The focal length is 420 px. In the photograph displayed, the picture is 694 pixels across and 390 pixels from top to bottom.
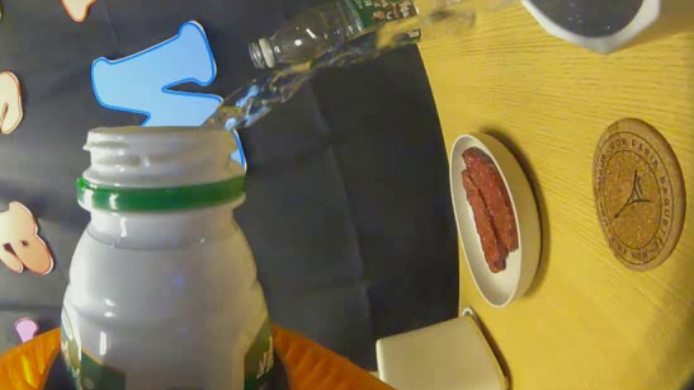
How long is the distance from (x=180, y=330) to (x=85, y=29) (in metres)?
0.891

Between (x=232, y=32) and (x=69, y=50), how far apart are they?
39.0 cm

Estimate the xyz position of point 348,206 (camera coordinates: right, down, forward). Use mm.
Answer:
(3, 22, 728)

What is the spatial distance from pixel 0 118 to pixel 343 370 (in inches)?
43.06

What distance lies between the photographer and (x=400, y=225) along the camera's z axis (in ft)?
2.392

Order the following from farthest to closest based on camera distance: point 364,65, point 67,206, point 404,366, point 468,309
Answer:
point 67,206
point 364,65
point 468,309
point 404,366

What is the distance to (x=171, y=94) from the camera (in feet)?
2.340

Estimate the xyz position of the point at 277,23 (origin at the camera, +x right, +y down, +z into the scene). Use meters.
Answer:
(-0.102, -0.341, 0.667)

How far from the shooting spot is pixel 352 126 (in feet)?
2.282

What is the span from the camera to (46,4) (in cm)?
66.2

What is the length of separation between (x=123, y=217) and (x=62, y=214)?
0.929m

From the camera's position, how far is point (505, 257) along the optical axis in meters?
0.384

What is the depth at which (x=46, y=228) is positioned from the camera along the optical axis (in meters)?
0.808

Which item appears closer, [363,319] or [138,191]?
[138,191]

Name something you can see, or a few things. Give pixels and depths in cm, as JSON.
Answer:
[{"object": "uncapped bottle", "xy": [165, 322], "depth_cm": 8.2}, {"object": "cup", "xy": [443, 361], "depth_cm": 45.7}]

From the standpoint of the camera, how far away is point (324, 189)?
28.52 inches

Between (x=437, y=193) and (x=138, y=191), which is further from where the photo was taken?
(x=437, y=193)

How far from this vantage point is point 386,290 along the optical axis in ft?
2.491
